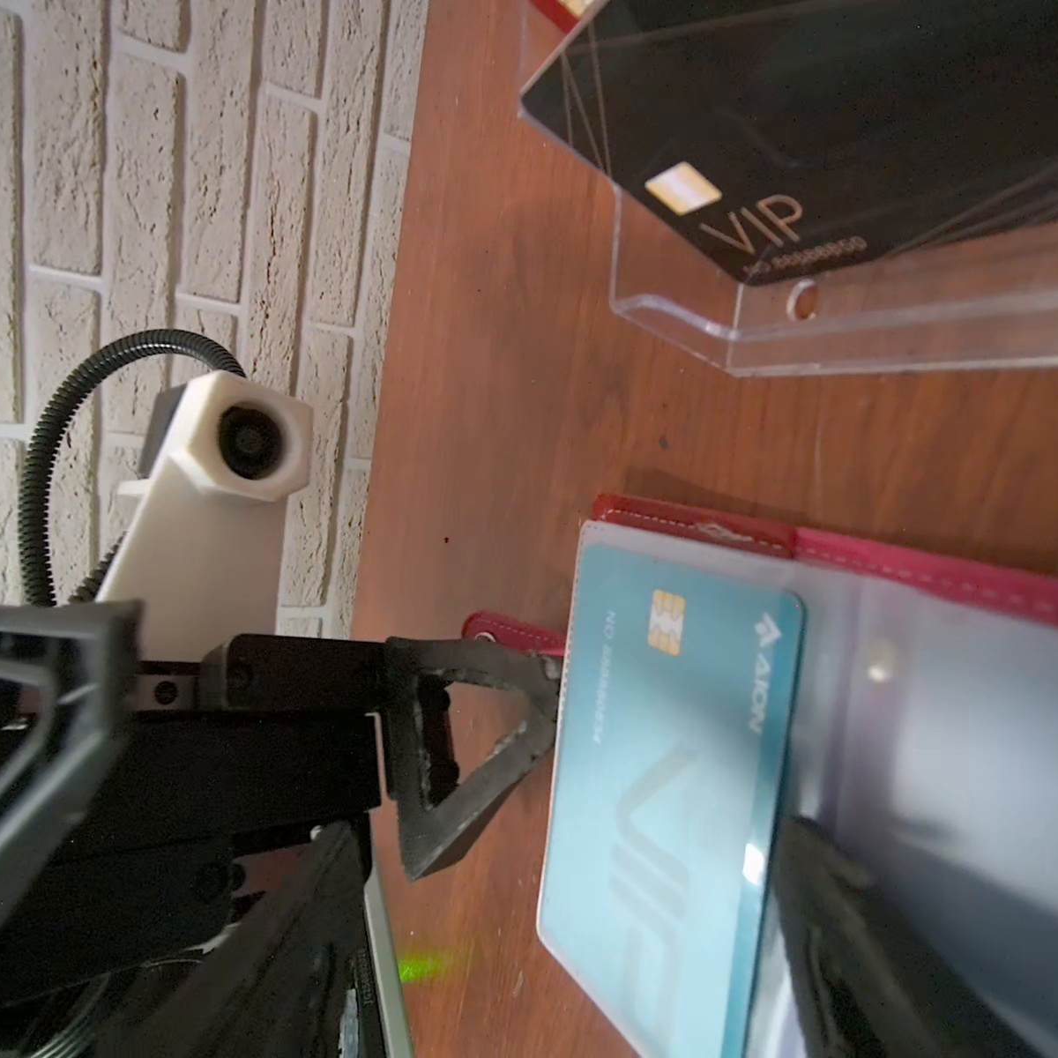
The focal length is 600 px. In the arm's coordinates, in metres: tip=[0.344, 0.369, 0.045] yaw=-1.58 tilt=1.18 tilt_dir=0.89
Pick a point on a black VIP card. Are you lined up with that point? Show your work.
Black VIP card: at (947, 120)
Spot straight below the gripper: (665, 833)
Offset right in the picture ≈ 0.058 m
Offset up in the picture ≈ 0.085 m
Picture right, in the arm's axes = (cos(yaw), sin(yaw)) = (cos(-1.58), sin(-1.58)) = (-0.009, -1.000)
Picture up, in the arm's axes = (-sin(yaw), cos(yaw)) = (1.000, -0.009)
Move = offset right * picture right + offset up * picture up = 0.058 * (-0.009, -1.000) + 0.085 * (1.000, -0.009) = (0.084, -0.059) m
New position = tip + move = (0.344, 0.369) + (0.084, -0.059) = (0.428, 0.310) m
Length of the move = sqrt(0.084^2 + (-0.059)^2) = 0.103 m
Lined up (within 0.02 m)? 0.103 >= 0.02, so no
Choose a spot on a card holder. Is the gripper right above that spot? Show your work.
Card holder: at (947, 571)
Spot straight below the gripper: (665, 833)
Offset right in the picture ≈ 0.042 m
Offset up in the picture ≈ 0.040 m
Picture right, in the arm's axes = (cos(yaw), sin(yaw)) = (cos(-1.58), sin(-1.58)) = (-0.009, -1.000)
Picture up, in the arm's axes = (-sin(yaw), cos(yaw)) = (1.000, -0.009)
Move = offset right * picture right + offset up * picture up = 0.042 * (-0.009, -1.000) + 0.040 * (1.000, -0.009) = (0.040, -0.042) m
New position = tip + move = (0.344, 0.369) + (0.040, -0.042) = (0.384, 0.327) m
Length of the move = sqrt(0.040^2 + (-0.042)^2) = 0.058 m
Lined up (within 0.02 m)? 0.058 >= 0.02, so no
